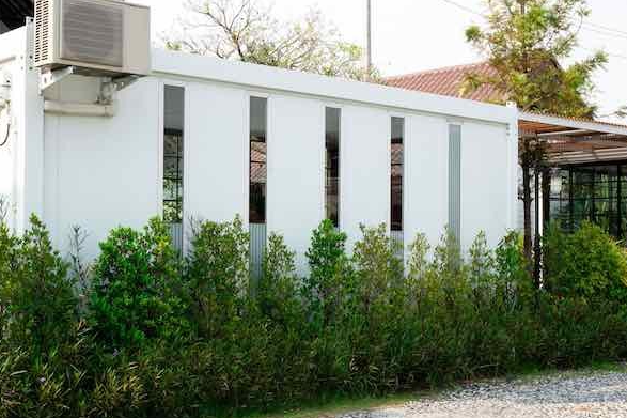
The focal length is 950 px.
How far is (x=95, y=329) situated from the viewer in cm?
751

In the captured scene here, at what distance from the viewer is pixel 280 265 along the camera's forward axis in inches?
351

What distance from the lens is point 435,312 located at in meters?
9.70

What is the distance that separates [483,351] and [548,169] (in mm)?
6642

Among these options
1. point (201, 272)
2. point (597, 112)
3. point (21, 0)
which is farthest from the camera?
point (597, 112)

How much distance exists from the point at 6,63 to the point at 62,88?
1.85ft

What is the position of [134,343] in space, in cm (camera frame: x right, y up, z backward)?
(-141, -105, -740)

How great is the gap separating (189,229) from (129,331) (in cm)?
140

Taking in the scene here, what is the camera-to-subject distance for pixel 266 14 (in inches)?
1253

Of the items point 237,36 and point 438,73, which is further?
point 237,36

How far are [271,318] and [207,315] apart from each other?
92cm

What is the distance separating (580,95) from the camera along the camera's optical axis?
72.1 ft

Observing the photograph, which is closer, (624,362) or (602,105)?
(624,362)

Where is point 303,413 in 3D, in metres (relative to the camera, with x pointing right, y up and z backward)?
(-0.08, -1.67, -7.79)

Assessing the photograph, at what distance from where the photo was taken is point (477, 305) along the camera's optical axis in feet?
35.0

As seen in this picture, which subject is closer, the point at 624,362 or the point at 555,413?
the point at 555,413

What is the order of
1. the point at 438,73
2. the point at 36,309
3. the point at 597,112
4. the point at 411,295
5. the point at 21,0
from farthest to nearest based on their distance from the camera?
the point at 438,73
the point at 597,112
the point at 21,0
the point at 411,295
the point at 36,309

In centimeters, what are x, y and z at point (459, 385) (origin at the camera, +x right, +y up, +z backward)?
(142, -171, -926)

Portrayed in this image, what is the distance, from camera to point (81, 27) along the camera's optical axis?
289 inches

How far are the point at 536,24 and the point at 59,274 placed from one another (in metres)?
16.4

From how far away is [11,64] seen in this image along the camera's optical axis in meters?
7.68

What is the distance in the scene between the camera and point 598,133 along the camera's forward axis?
44.2 ft

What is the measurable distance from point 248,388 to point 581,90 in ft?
54.1
